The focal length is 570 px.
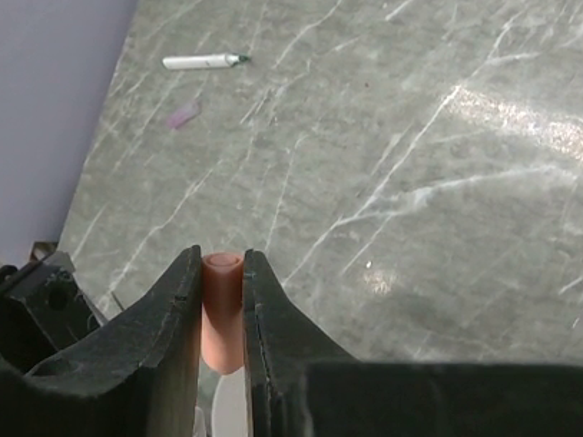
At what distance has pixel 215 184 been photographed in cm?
49.7

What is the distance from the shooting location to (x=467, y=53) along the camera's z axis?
0.36 metres

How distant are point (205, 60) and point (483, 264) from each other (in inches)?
11.73

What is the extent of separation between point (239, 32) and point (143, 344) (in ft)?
1.47

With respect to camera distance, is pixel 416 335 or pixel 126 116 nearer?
pixel 416 335

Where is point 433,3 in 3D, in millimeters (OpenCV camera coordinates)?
(95, -145, 382)

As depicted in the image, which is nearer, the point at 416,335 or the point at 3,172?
the point at 416,335

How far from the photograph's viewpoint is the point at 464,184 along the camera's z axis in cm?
36.1

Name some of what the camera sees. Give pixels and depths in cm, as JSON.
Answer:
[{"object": "orange-red cap", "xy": [222, 320], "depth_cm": 14.2}]

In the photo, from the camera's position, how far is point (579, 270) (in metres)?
0.32

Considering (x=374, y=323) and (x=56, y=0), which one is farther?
(x=56, y=0)

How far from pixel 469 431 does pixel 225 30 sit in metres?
0.51

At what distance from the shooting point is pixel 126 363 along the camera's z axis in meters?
0.08

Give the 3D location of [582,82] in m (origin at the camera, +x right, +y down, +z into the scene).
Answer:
(0.162, -0.076, 0.324)

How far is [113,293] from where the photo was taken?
58.0 centimetres

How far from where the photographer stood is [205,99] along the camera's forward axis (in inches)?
20.17

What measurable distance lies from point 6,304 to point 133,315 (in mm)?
106

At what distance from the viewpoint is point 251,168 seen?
47.2 centimetres
